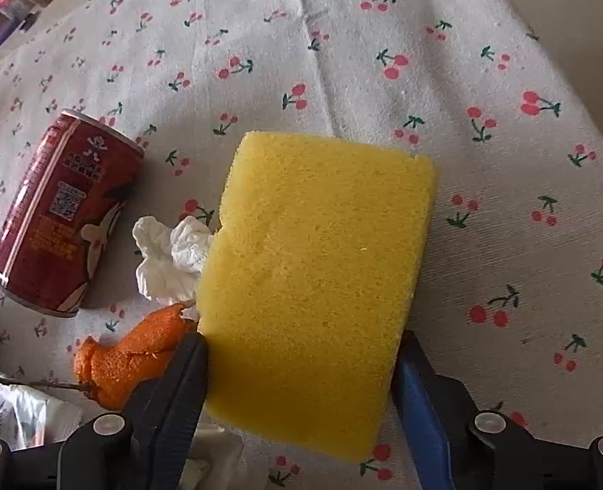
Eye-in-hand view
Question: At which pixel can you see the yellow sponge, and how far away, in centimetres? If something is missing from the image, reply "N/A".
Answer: (x=318, y=279), 11.5 cm

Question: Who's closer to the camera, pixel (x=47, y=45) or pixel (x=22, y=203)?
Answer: Pixel (x=22, y=203).

